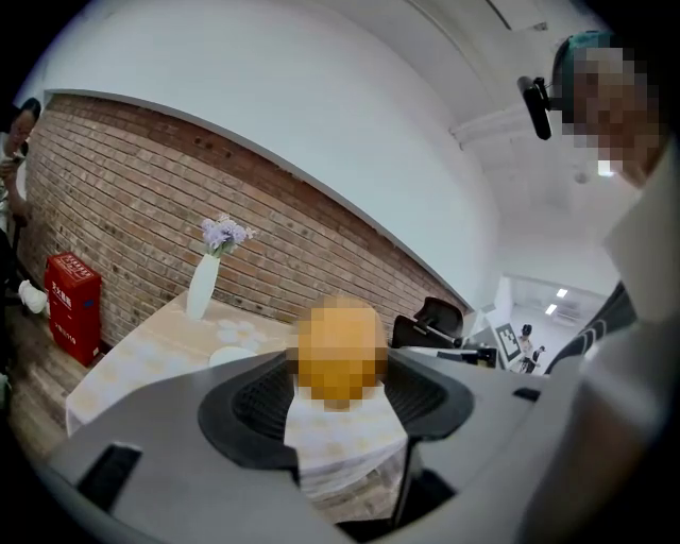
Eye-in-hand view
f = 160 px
I want to know how far the spot at 434,395 is from the orange @ 340,351. Measure in millimetres.

About 55mm apart.

I'd like the distance from the camera to the orange @ 340,351. Measure in millimetres.

It's roughly 89mm from the lens.

Say the depth of the spot at 226,322. Measure in millimetres.

That's 487mm.

Please compare the spot at 428,301 and the spot at 434,395 and say which is nearer to the camera.

The spot at 434,395.

I want to know how far the spot at 469,192 is from the spot at 455,147. Measure in millimetres.

It comes to 488mm.

